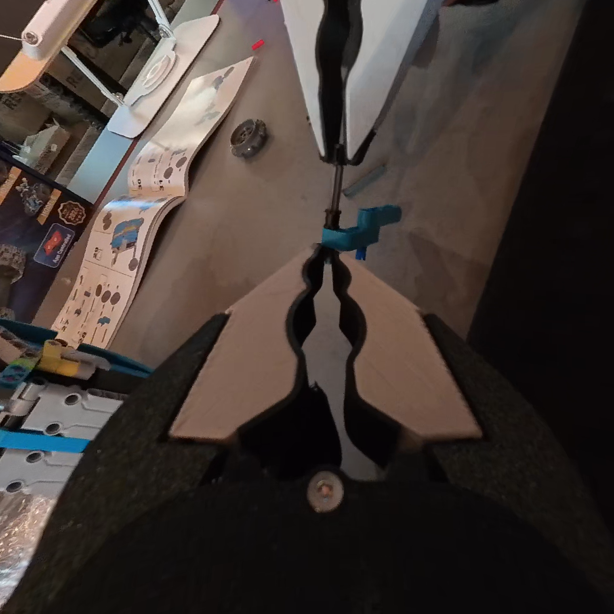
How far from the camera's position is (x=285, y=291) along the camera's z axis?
0.342 feet

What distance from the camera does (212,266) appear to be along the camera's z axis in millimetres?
270

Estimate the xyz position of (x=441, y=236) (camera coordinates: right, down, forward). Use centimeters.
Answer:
(7.3, -3.9, 16.5)

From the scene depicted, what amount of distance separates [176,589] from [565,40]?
267mm

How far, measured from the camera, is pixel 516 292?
0.123 meters

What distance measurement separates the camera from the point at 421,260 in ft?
0.551

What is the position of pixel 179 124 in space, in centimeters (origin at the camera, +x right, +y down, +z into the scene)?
(-15.1, -22.3, 38.8)

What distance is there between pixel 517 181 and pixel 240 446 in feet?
0.562

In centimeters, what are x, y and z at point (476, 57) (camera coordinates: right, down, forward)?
(10.9, -16.0, 18.6)

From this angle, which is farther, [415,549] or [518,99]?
[518,99]

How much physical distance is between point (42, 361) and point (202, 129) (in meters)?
0.280

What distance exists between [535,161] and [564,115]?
0.078ft

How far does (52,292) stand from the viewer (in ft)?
1.421

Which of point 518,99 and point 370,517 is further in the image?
point 518,99

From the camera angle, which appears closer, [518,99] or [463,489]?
[463,489]

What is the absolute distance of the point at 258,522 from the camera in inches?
2.03

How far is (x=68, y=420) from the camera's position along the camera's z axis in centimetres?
17.9

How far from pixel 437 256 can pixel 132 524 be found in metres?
0.157

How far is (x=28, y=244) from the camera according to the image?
415 mm

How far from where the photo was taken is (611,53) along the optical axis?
12.5 centimetres

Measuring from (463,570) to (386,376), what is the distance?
0.036m
